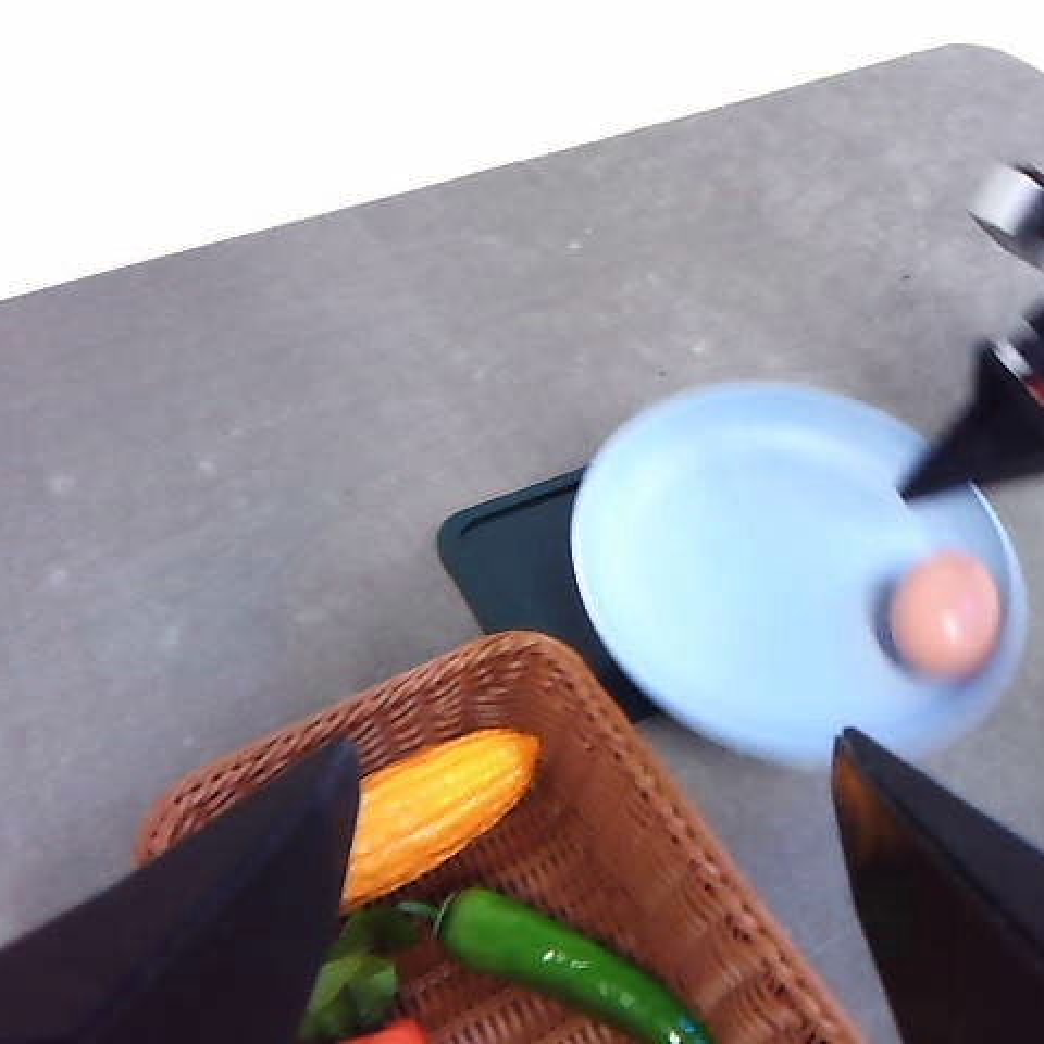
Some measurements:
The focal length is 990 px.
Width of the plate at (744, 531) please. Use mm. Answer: Around 221 mm across.
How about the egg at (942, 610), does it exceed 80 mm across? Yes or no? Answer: No.
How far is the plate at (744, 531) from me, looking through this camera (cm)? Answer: Somewhere near 51.8 cm.
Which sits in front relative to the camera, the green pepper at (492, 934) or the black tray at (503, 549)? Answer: It looks like the green pepper is nearer.
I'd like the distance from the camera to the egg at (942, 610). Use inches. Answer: Somewhere near 18.2 in.
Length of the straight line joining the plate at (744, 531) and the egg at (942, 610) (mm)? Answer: About 107 mm, straight-line.
